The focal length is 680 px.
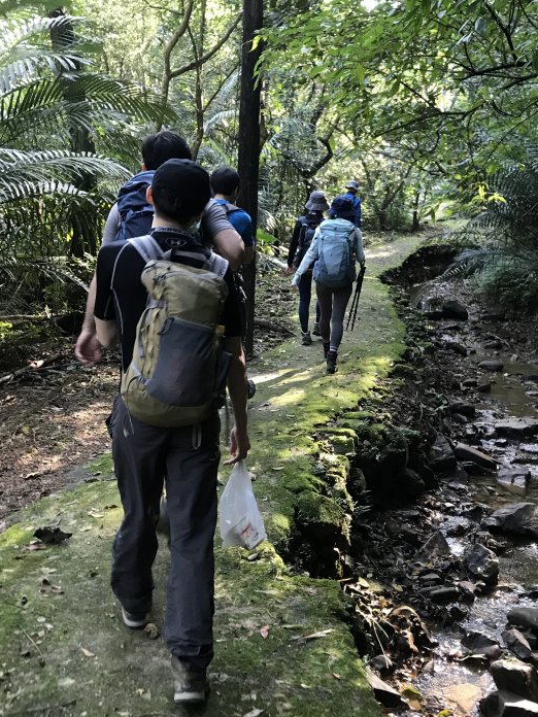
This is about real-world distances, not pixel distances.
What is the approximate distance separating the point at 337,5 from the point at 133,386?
373 centimetres

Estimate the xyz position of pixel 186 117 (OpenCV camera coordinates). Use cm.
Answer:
(-178, -521, 1494)

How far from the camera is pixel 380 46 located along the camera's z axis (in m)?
4.41

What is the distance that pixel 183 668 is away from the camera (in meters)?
2.47

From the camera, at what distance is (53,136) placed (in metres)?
7.27

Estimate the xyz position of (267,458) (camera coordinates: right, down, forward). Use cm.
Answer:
(-1, 73, 496)

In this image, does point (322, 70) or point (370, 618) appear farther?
point (322, 70)

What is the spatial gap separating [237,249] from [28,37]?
4445 mm

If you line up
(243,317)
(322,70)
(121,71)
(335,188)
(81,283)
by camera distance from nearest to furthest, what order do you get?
(243,317)
(322,70)
(81,283)
(121,71)
(335,188)

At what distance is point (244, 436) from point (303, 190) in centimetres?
1725

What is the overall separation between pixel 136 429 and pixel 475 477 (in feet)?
16.2

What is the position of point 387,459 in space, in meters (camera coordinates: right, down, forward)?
(1.01, 0.87, 5.77)

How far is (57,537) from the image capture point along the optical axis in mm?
3756

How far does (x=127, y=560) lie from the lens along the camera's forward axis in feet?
9.01

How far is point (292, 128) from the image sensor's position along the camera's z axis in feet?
55.8

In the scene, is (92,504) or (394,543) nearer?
(92,504)

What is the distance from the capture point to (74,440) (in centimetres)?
543

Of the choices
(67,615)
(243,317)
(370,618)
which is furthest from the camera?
(370,618)

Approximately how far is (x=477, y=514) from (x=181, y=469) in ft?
13.3

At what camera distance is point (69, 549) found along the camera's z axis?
3.67 meters

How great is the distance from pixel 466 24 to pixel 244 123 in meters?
2.86

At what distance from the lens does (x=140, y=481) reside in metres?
2.56

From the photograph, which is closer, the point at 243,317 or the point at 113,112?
the point at 243,317
